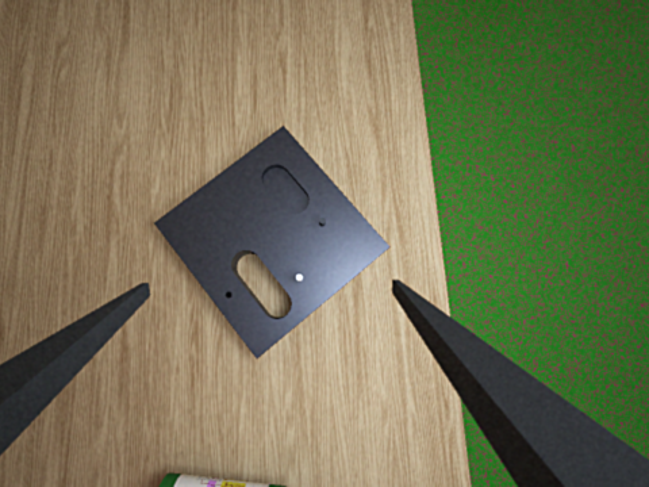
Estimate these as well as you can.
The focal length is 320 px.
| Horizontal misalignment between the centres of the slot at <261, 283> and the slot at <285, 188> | 4.7 inches |
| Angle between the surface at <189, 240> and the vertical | 90 deg |
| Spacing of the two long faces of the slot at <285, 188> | 1.4 inches |
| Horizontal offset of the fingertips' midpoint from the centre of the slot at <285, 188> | 5.1 inches |
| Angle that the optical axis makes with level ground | 80 deg |
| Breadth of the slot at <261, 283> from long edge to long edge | 1.4 inches |
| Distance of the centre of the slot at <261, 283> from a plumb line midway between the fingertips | 1.6 inches |
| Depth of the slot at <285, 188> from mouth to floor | 0.4 inches |
